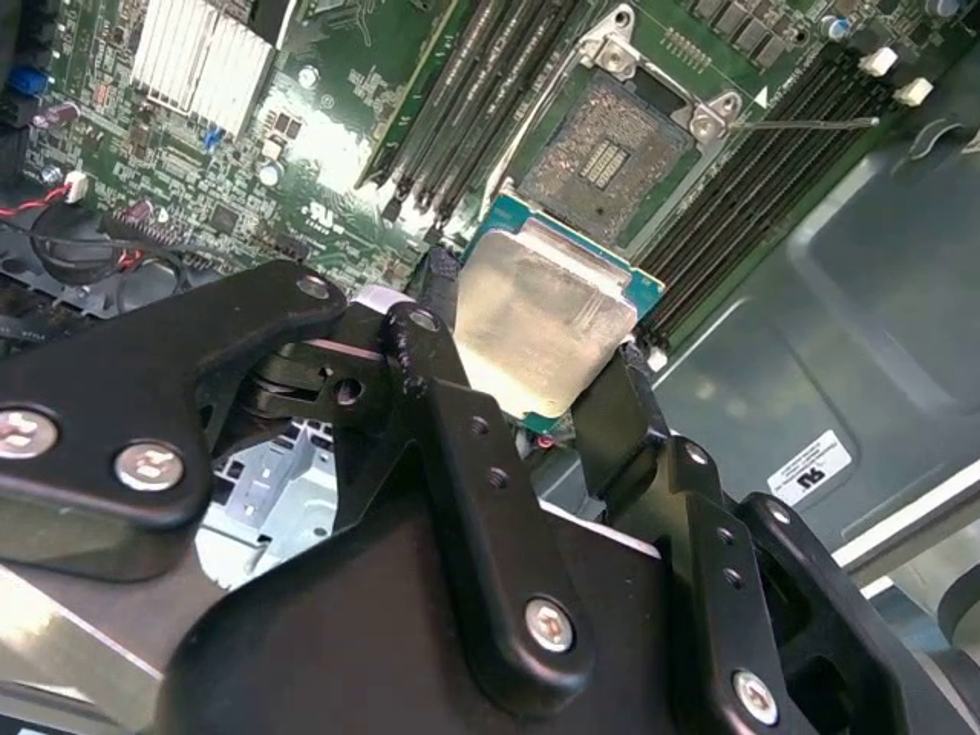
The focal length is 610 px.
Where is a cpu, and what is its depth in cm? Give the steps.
Position in the image: (544, 325)
Edge pixels: (460, 274), (608, 360)
Size in the image = √((608 − 460)² + (360 − 274)²) = 171 px
Physical size ≈ 4.2 cm
Distance = focal length × physical size / size in the image = 610 × 4.2 / 171 = 15.0 cm
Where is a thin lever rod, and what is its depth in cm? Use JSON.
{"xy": [815, 124], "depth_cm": 24.2}
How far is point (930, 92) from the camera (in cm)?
23.7
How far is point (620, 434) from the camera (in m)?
0.13
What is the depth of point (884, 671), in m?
0.08
